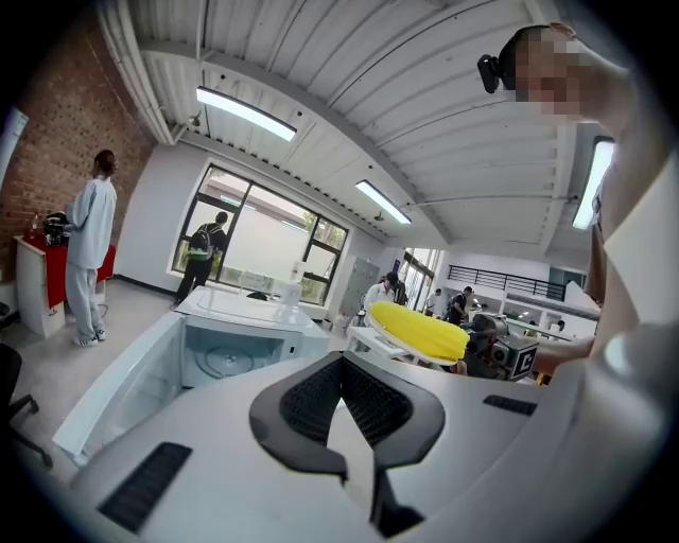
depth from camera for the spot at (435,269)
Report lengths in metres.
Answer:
From where the picture was taken, the spot at (435,269) is about 5.85m away.
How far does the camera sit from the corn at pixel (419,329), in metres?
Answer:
Along the camera's viewing axis, the corn at pixel (419,329) is 0.21m out.
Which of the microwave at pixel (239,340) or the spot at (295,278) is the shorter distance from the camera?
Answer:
Out of the microwave at pixel (239,340) and the spot at (295,278), closest to the camera is the microwave at pixel (239,340).
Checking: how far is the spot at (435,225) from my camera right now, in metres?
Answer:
The estimated depth of the spot at (435,225) from the camera is 2.67m.
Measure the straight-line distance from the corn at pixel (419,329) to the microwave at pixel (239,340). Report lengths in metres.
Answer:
A string stretched from the corn at pixel (419,329) to the microwave at pixel (239,340) would measure 0.67m.
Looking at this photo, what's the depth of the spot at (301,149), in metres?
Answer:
From the lens, the spot at (301,149) is about 2.07m away.
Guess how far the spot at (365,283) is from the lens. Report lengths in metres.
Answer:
The camera is separated from the spot at (365,283) by 4.03m.
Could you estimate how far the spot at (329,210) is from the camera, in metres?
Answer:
In camera coordinates, the spot at (329,210) has a depth of 3.72m.
